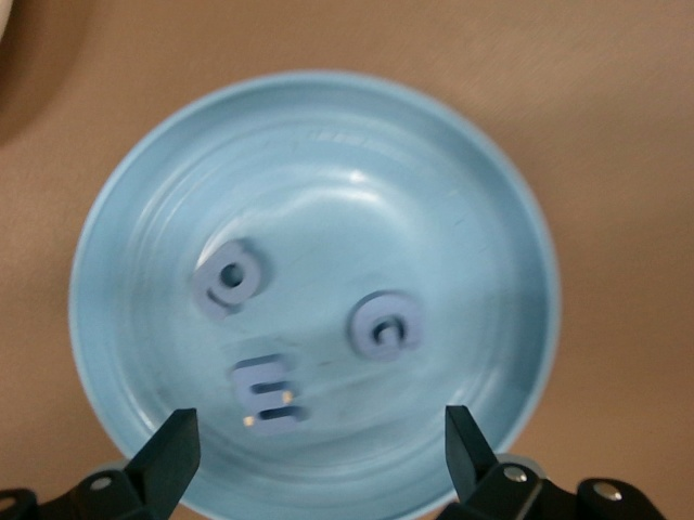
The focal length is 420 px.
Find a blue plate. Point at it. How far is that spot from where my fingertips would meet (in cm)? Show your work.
Where the fingertips would meet: pixel (321, 414), depth ≈ 16.4 cm
Blue plate: pixel (510, 217), depth ≈ 17.5 cm
Forward = object depth − fingertip depth = 17.5 − 16.4 = 1.1 cm
Right of the fingertips ≈ 7.8 cm
Down from the fingertips ≈ -7.8 cm
Straight-line distance = √(forward² + right² + down²) = √(1.1² + 7.8² + (-7.8)²) = 11.1 cm
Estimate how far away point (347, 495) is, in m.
0.197
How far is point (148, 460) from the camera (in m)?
0.114
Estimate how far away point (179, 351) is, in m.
0.188
